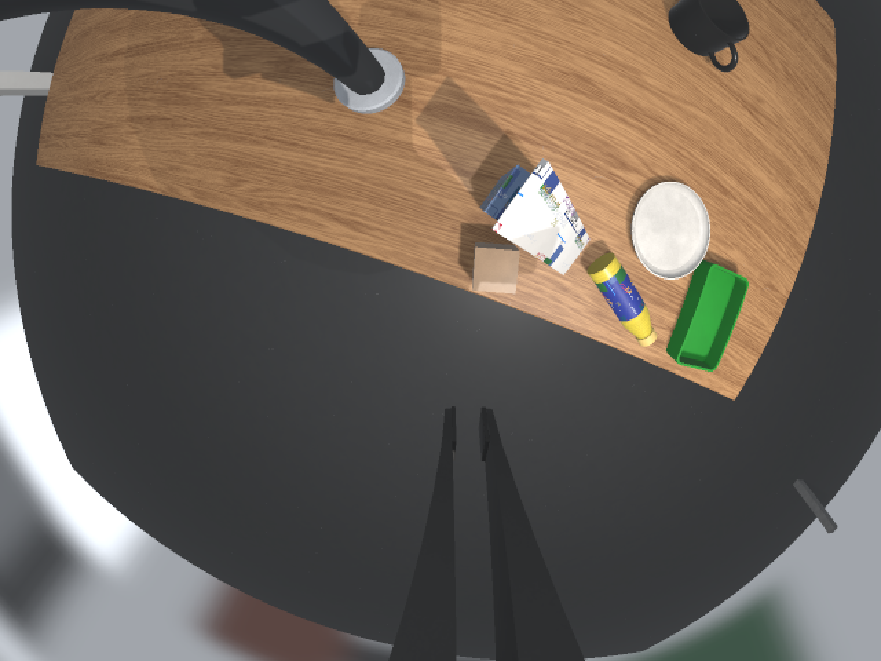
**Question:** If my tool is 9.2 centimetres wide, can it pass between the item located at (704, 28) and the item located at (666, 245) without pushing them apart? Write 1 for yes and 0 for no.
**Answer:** 1

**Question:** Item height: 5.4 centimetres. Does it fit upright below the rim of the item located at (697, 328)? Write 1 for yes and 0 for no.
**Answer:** 0

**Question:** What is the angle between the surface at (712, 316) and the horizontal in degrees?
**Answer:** 0

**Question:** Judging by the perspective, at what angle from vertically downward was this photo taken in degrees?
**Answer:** 22

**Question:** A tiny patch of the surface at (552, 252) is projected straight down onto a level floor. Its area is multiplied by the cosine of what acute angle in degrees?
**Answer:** 58

